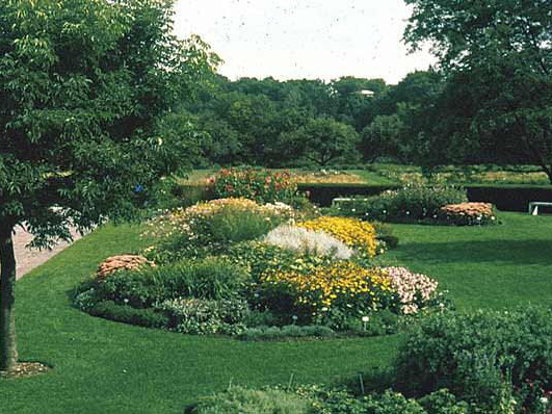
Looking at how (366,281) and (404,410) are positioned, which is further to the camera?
(366,281)

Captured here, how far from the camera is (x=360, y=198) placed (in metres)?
22.0

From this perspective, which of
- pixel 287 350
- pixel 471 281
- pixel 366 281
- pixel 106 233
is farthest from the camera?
pixel 106 233

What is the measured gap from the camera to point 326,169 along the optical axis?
133 ft

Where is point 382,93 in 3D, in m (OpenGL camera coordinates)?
(8.35, 8.97, -62.87)

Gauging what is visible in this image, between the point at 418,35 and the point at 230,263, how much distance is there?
9843 millimetres

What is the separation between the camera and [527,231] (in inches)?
691

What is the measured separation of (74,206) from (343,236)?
23.1 feet

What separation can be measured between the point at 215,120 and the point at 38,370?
42698 millimetres

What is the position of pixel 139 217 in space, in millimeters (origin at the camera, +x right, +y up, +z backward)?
(-1182, -95, -6930)

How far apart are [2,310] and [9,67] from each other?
88.7 inches

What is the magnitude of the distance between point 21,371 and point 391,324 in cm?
394

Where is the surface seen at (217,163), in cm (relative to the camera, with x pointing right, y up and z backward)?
(-348, 258, -4772)

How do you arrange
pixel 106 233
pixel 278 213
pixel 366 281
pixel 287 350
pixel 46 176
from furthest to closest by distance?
pixel 106 233, pixel 278 213, pixel 366 281, pixel 287 350, pixel 46 176

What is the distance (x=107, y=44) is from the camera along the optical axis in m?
6.47

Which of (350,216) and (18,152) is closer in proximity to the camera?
(18,152)

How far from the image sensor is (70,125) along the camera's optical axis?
20.2 ft

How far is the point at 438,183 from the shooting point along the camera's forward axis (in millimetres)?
25387

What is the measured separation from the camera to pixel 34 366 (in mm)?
7384

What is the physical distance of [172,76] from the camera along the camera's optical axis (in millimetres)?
6915

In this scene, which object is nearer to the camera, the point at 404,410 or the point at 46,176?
the point at 404,410

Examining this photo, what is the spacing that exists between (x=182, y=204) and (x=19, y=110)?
44.2 ft

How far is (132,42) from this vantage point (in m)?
6.94
